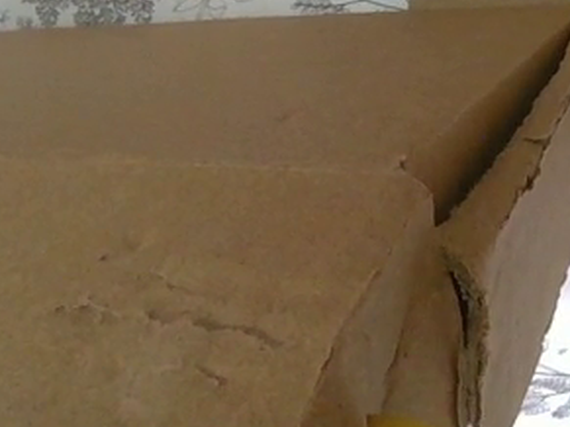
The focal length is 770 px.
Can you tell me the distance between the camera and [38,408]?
96mm

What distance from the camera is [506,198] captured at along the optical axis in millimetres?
130

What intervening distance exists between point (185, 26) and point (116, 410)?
0.23 m

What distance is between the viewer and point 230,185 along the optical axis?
0.390 ft

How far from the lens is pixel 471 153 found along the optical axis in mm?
139

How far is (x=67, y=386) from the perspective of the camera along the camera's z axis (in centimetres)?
9.6

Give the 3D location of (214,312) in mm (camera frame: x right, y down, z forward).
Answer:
(-8, 12, 96)

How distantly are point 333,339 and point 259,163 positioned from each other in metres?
0.04

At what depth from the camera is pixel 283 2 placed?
0.967 ft

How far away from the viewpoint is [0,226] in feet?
0.43

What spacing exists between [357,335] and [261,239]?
22 mm

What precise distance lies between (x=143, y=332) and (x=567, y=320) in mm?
197

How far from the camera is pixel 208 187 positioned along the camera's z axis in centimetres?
12.0

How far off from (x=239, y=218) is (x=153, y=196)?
0.02 metres

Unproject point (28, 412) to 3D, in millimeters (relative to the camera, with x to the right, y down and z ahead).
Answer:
(-31, 24, 96)

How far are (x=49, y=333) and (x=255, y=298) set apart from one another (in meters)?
0.03

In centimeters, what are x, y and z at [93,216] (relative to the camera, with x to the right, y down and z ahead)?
(-3.0, 0.0, 12.4)

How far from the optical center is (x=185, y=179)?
0.409 ft
